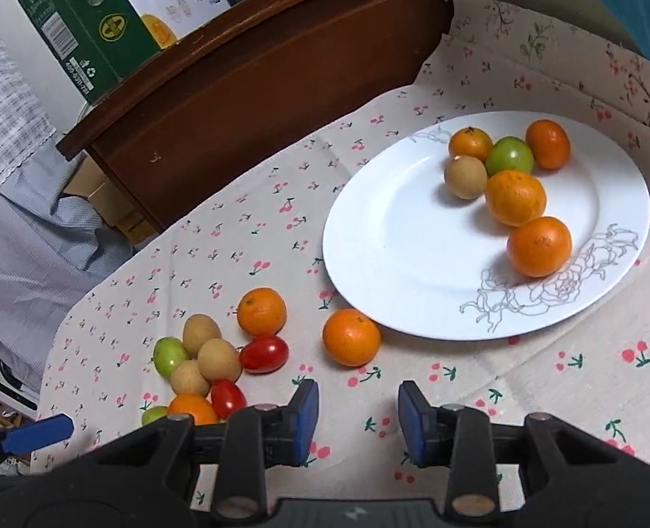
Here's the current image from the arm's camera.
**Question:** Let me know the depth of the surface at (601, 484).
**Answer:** It's roughly 1.9 in from the lens.

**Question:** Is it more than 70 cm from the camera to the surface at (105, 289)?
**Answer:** nope

